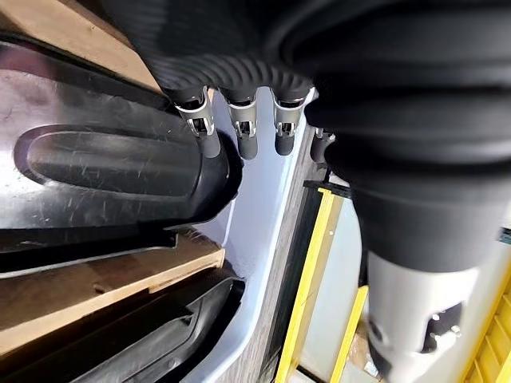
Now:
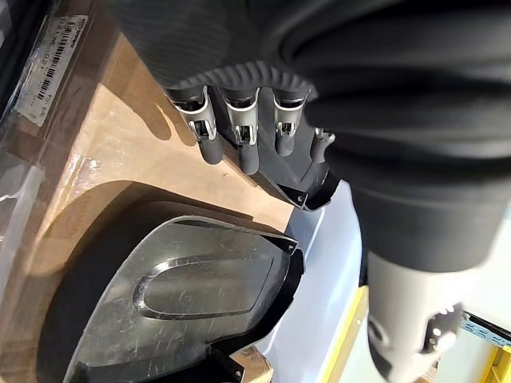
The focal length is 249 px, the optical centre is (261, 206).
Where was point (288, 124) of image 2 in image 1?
on the gripper
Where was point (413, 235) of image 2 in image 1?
on the gripper
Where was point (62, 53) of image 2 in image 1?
out of view
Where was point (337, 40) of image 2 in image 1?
on the gripper
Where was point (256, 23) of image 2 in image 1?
on the gripper
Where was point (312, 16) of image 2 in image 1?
on the gripper
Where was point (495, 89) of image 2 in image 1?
on the gripper
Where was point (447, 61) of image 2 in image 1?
on the gripper
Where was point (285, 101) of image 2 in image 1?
on the gripper
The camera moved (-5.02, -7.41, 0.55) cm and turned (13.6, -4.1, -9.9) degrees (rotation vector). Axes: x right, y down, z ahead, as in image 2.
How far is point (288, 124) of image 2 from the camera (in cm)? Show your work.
In image 1: it moves with the camera, so can't triangulate
Depth ≈ 16.6 cm
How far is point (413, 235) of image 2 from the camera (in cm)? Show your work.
In image 1: it moves with the camera, so can't triangulate
Depth ≈ 5.3 cm
